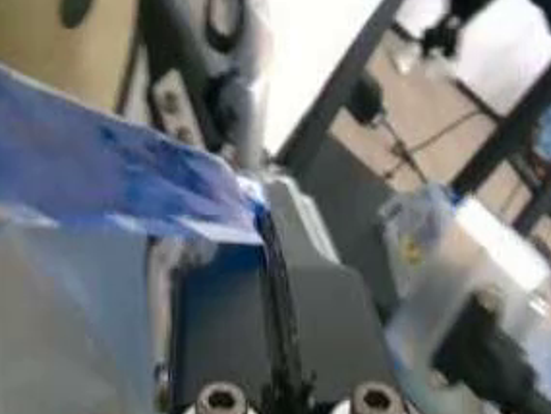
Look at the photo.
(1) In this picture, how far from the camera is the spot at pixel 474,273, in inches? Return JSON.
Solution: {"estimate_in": 6.4}
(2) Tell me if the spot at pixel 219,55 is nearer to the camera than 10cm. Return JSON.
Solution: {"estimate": false}
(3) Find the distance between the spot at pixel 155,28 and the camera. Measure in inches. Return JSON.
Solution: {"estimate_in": 8.4}
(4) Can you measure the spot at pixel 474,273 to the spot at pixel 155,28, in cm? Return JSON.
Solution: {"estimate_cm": 11.9}
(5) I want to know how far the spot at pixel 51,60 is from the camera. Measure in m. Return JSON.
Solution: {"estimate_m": 0.218}
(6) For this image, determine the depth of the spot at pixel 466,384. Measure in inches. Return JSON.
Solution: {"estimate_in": 6.3}
